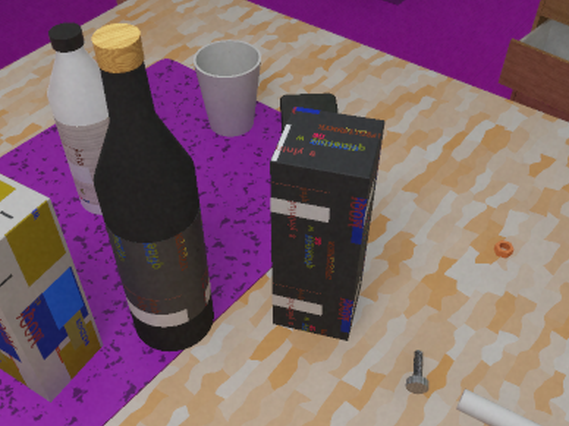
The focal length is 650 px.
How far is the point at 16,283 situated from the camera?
1.506 ft

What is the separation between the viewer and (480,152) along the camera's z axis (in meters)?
0.79

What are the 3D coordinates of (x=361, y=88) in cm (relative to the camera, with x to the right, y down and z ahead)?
(10.2, -16.6, 88.1)

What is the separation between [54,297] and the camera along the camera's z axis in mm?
504

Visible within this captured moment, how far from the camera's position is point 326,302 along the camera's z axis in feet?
1.87

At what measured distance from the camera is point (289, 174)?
47.4 centimetres

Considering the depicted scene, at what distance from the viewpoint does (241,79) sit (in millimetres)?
739

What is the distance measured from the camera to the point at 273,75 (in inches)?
35.58

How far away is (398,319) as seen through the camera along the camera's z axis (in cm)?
62.1

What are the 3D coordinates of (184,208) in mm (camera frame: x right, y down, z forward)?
(-74, -3, 479)

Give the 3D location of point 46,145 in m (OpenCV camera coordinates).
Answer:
(-0.295, -0.084, 0.795)

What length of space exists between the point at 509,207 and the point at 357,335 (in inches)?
9.66

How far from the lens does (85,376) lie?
0.57 metres

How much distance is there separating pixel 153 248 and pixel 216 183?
0.878 ft

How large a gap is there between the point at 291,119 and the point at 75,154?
26.3cm
